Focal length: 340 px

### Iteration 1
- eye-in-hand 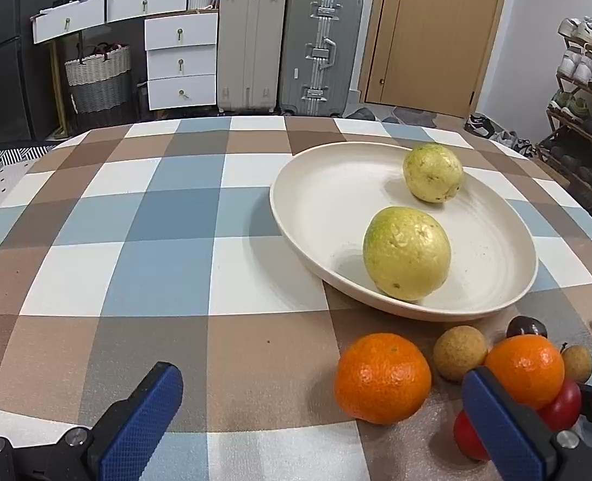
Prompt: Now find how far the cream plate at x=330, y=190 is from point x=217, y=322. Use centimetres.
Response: about 14.9 cm

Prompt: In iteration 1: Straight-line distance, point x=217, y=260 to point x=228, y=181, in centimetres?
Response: about 10.4 cm


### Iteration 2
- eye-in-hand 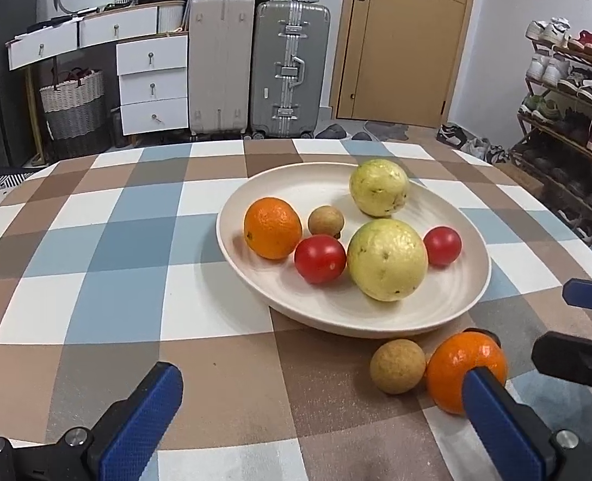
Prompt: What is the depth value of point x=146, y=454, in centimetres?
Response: about 7.1 cm

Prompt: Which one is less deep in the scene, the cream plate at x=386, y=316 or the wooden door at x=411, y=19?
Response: the cream plate

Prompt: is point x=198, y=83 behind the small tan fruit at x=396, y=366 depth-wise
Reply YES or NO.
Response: YES

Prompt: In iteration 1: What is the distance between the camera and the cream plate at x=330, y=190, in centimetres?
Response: about 27.9 cm

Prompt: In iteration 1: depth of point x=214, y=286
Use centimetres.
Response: about 20.6 cm

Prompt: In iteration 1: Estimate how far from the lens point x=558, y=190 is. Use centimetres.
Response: about 38.6 cm

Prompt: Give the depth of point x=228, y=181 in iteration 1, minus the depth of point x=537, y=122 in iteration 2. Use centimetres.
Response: -104.7 cm

